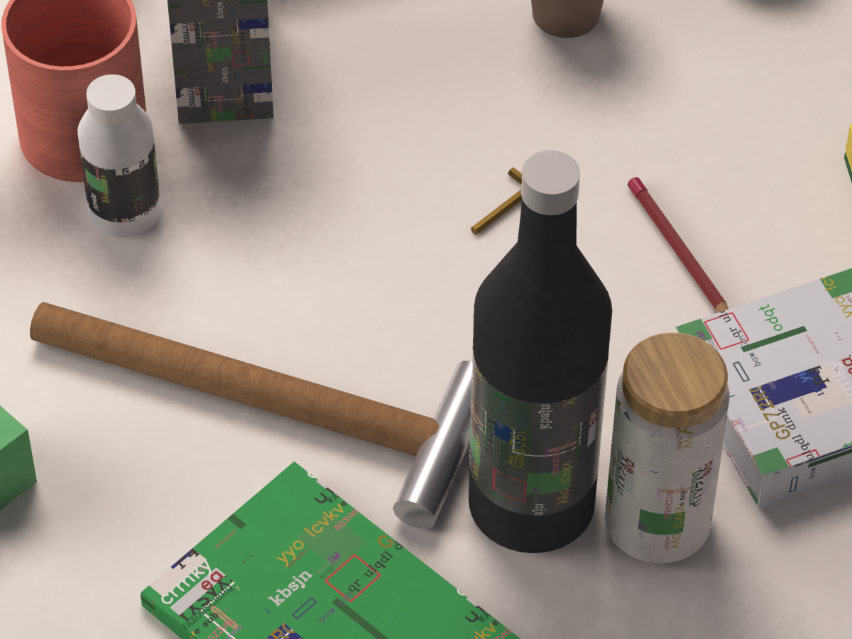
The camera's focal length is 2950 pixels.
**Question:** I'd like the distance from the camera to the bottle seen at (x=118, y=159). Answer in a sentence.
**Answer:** The estimated depth of the bottle seen at (x=118, y=159) from the camera is 183 cm.

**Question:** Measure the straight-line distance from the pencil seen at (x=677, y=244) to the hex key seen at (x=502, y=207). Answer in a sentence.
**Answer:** The hex key seen at (x=502, y=207) lies at a distance from the pencil seen at (x=677, y=244) of about 12 cm.

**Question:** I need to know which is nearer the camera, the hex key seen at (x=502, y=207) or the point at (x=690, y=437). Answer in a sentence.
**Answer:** Between the hex key seen at (x=502, y=207) and the point at (x=690, y=437), the one more in the foreground is the point at (x=690, y=437).

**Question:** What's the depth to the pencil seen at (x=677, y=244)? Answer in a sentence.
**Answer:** The z-distance from the camera to the pencil seen at (x=677, y=244) is 188 cm.

